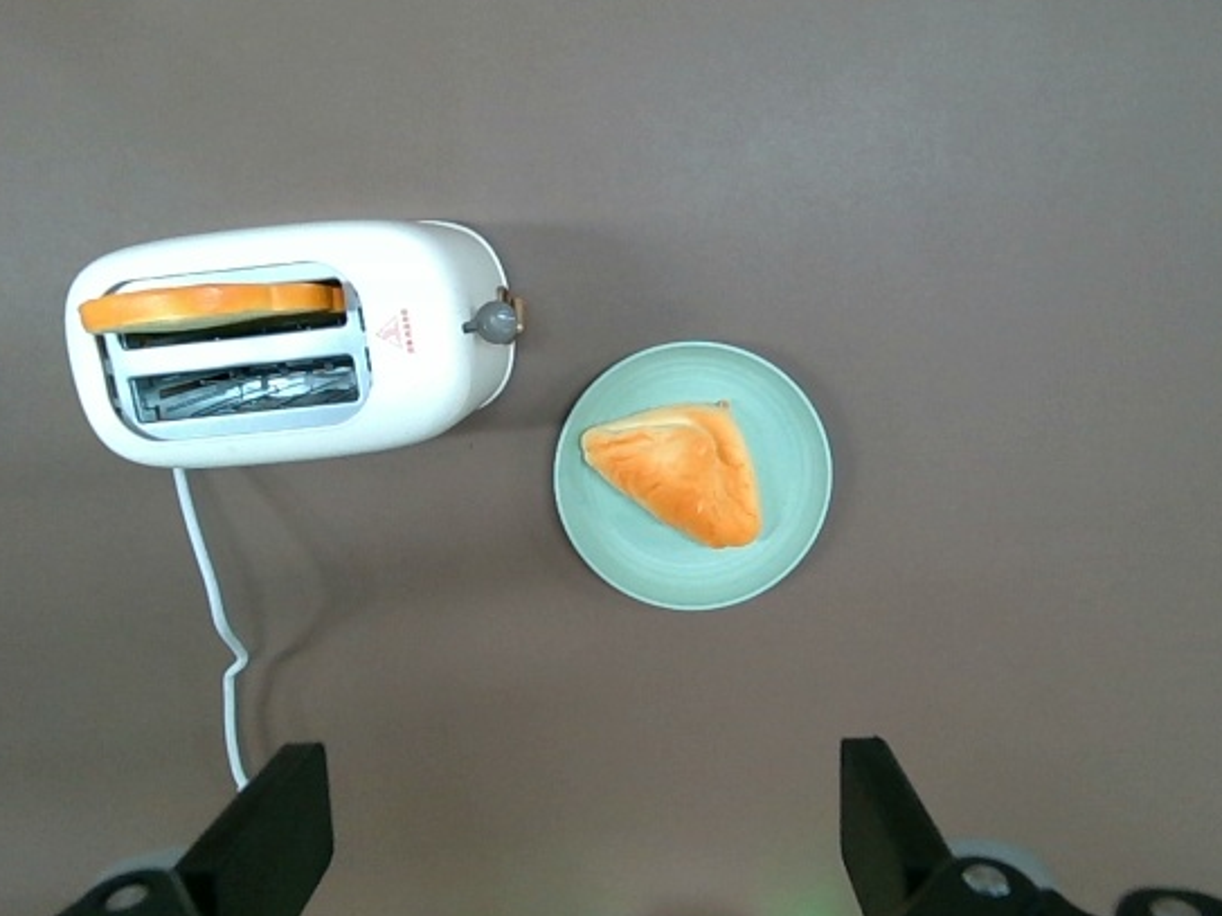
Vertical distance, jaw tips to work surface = 0.489 meters.
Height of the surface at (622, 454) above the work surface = 0.038 meters.
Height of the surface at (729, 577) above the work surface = 0.015 meters.
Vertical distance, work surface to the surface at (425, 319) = 0.162 meters.
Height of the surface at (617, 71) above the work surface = 0.000 meters.
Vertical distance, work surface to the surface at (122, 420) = 0.162 meters.
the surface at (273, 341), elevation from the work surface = 0.159 meters.
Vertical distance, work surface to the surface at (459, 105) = 0.000 meters.
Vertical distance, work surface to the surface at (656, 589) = 0.018 meters.
